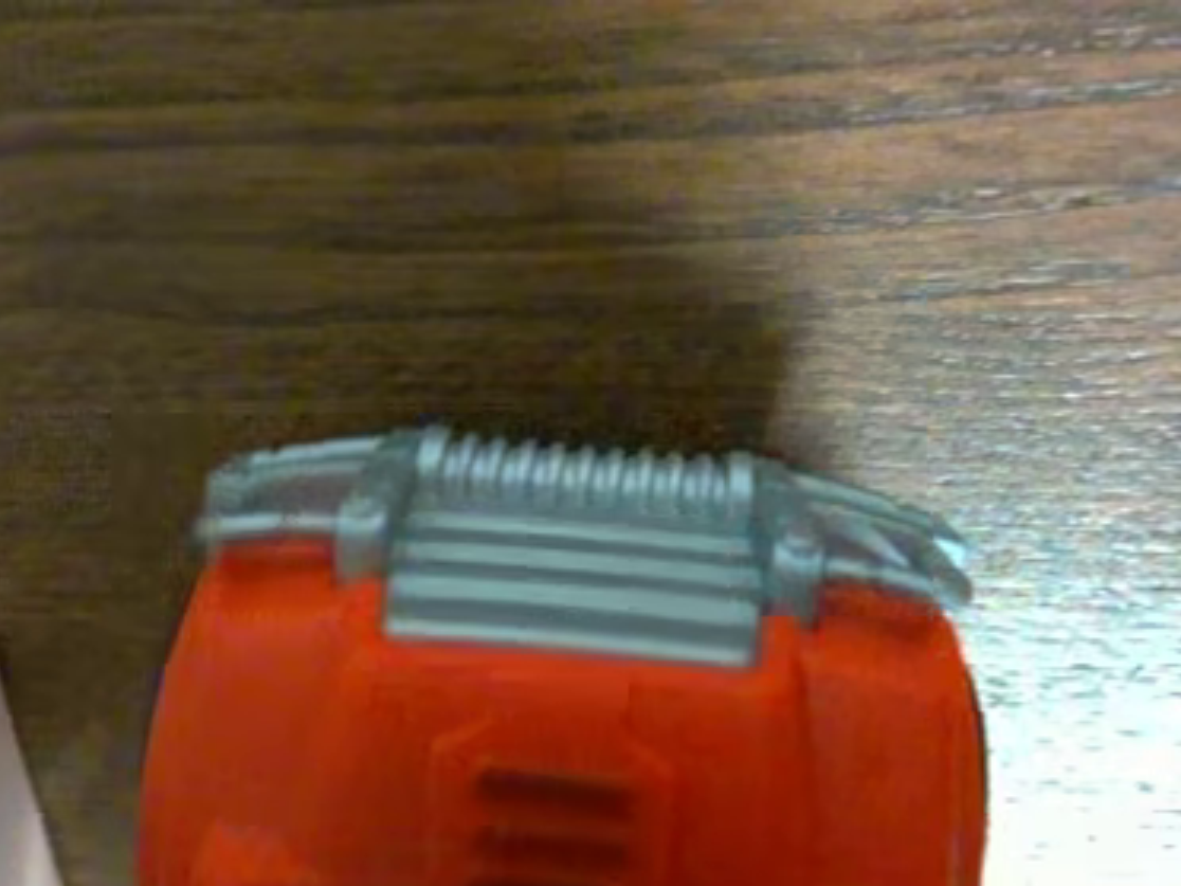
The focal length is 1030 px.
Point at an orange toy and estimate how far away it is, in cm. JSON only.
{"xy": [538, 716], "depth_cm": 5.8}
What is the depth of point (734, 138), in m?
0.086
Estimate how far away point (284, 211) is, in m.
0.091
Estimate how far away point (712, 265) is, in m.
0.090
